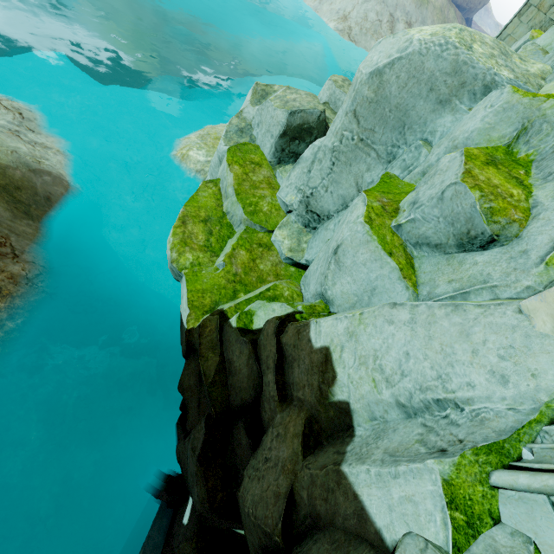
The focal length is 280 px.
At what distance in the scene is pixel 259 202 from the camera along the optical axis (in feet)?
26.1

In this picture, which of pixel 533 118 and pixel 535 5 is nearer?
pixel 533 118

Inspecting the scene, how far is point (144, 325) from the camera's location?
8.90 m

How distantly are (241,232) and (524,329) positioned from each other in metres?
6.82

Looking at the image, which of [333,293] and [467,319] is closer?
[467,319]

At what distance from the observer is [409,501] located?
177 cm

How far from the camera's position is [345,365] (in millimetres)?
3049

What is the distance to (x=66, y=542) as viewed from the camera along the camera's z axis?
609 cm

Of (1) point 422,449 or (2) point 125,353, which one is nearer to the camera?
(1) point 422,449

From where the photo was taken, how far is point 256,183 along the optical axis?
8.25 meters

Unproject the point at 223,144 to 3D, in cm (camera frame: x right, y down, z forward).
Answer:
(-179, -443, 930)

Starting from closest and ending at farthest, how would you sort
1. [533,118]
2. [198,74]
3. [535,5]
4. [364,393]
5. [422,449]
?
1. [422,449]
2. [364,393]
3. [533,118]
4. [535,5]
5. [198,74]

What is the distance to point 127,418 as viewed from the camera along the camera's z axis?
24.8 ft

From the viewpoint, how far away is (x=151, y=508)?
6.64 m

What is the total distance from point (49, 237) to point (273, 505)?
9892 millimetres

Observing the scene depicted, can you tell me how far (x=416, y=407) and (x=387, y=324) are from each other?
0.75m

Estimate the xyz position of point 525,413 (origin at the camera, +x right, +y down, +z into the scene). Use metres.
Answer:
(1.45, 0.80, 1.62)

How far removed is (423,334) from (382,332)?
17.8 inches

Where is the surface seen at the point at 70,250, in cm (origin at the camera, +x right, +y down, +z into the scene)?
(-671, -86, 900)

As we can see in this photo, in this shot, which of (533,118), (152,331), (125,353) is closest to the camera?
(533,118)

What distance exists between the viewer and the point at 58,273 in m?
8.38

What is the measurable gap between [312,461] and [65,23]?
37.1 m

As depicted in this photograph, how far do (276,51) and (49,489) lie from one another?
35.8m
